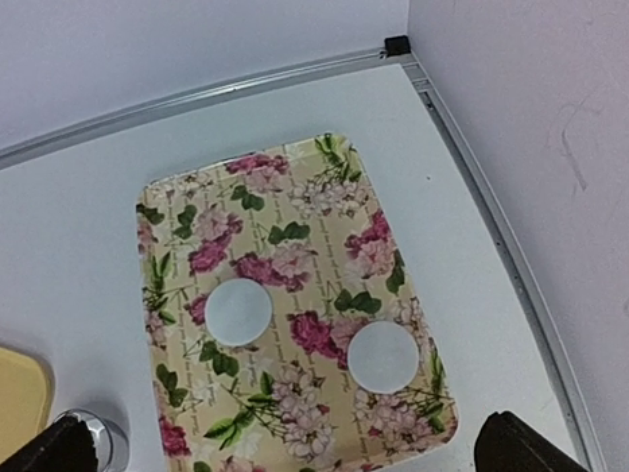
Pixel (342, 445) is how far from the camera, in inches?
12.3 inches.
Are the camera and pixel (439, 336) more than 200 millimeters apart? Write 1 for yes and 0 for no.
1
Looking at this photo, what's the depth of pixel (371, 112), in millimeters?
471 millimeters.
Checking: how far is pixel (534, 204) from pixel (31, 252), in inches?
18.8 inches.
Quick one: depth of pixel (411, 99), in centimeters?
47.7 centimeters.
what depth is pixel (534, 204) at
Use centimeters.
35.9 centimeters.
